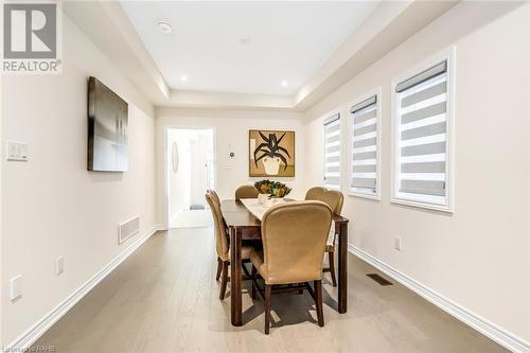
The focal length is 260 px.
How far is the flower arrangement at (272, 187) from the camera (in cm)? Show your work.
Opposite edges: (254, 184), (289, 192)
Physical span: about 39.5 cm
Span in pixels = sqrt((289 - 254)^2 + (192 - 184)^2) = 36 px
Distance = focal length * physical span / span in pixels = 260 * 39.5 / 36 = 285.3 cm
